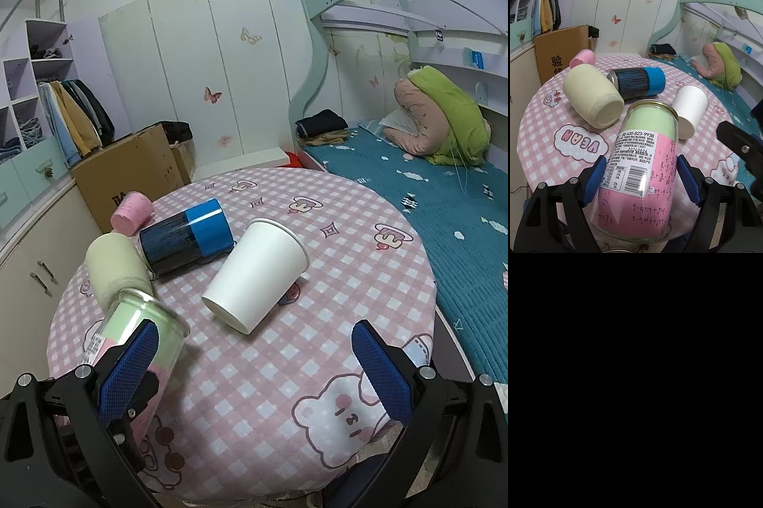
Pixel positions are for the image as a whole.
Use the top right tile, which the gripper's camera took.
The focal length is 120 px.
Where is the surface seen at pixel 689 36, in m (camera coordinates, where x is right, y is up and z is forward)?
(0.796, 1.376, 1.313)

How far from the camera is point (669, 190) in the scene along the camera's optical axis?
3.63 inches

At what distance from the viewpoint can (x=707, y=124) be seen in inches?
9.36

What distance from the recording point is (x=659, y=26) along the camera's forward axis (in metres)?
1.181

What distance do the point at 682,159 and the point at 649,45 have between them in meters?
1.737

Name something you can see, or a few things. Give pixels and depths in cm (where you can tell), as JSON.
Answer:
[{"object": "pink cup", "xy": [583, 58], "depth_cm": 27.5}, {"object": "clear jar cup", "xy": [641, 165]}, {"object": "cream cup", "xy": [592, 97], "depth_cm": 14.6}]

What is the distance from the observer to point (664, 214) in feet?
0.263

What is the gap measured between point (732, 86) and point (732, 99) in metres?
0.217

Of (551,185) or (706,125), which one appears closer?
(551,185)

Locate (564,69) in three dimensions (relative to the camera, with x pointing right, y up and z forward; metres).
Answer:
(-0.625, 0.488, 0.799)

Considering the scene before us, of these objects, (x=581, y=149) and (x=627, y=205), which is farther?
(x=581, y=149)

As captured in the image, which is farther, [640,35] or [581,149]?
[640,35]

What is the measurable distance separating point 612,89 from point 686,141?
0.151 m

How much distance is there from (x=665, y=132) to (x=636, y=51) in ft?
5.634

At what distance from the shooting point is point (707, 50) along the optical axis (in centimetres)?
110.8

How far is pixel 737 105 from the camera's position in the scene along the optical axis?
0.977 m

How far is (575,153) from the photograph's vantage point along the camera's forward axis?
0.512ft

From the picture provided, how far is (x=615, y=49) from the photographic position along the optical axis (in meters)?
1.375
